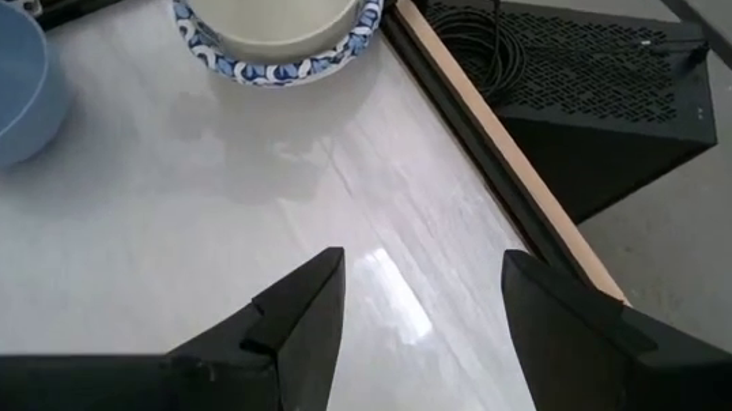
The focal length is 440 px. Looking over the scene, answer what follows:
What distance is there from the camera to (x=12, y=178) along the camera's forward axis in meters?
0.39

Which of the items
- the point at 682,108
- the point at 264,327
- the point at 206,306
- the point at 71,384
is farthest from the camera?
the point at 682,108

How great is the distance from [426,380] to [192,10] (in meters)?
0.35

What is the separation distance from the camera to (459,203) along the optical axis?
38.0cm

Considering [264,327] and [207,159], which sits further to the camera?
[207,159]

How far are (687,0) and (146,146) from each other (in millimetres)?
1824

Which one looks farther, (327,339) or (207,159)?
(207,159)

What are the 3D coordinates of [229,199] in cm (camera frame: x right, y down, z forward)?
(-11.7, -0.6, 38.1)

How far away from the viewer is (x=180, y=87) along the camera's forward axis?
0.41m

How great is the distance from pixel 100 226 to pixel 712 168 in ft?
5.12

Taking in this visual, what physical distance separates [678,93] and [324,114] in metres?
0.65

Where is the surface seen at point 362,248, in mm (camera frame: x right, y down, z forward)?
(-3, 35, 368)

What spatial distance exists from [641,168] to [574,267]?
0.58 m

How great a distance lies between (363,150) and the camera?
0.40 m

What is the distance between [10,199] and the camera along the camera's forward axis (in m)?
0.38

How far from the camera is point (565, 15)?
75.0cm

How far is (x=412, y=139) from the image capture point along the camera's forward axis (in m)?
0.40

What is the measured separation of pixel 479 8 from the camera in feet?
2.42

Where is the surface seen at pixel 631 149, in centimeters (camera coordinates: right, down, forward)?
(46.0, -9.8, 73.8)

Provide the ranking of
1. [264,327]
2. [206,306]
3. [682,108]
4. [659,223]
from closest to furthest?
[264,327]
[206,306]
[682,108]
[659,223]

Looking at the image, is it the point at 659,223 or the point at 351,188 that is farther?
the point at 659,223

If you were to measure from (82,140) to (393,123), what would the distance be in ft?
0.92

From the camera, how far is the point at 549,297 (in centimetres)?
7.9
